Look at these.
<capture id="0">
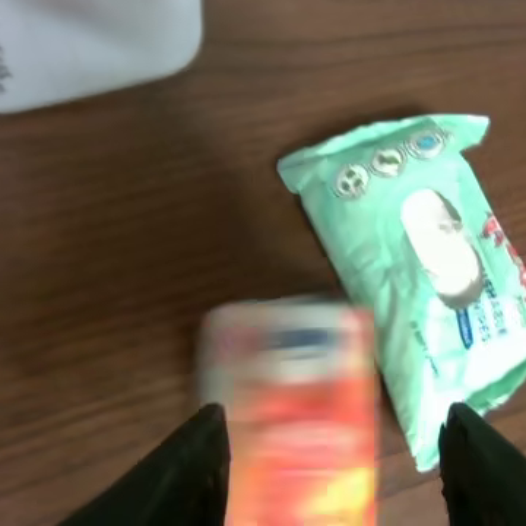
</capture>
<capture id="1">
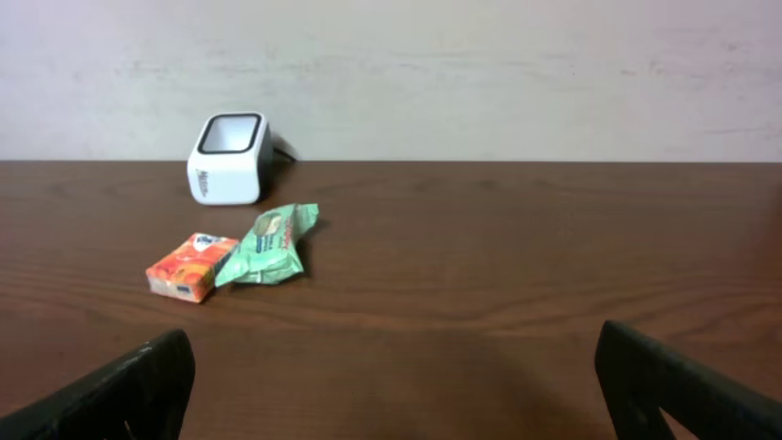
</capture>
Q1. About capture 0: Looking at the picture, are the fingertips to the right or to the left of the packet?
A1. left

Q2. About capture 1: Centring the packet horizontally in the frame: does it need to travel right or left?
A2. right

